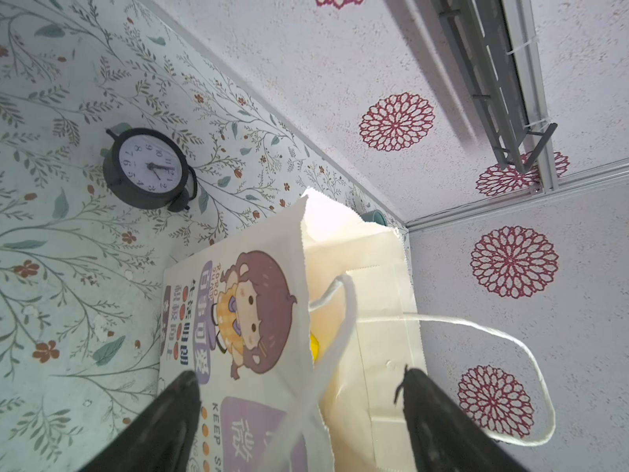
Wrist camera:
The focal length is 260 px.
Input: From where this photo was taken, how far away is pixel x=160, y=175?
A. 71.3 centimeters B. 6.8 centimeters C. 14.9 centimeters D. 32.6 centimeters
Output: D
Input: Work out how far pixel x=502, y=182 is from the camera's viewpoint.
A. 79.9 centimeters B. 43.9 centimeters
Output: A
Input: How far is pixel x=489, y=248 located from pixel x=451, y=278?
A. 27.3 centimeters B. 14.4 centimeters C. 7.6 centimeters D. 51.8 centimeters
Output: B
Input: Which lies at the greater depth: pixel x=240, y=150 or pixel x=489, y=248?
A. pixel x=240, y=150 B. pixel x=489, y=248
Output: B
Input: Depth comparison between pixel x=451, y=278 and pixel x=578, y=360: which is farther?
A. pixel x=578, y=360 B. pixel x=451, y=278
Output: B
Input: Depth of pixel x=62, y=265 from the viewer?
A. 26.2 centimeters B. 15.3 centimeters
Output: A
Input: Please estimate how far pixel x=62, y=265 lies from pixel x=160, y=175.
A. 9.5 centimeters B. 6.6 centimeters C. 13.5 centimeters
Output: C
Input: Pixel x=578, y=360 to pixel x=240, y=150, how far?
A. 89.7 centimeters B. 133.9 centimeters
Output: A
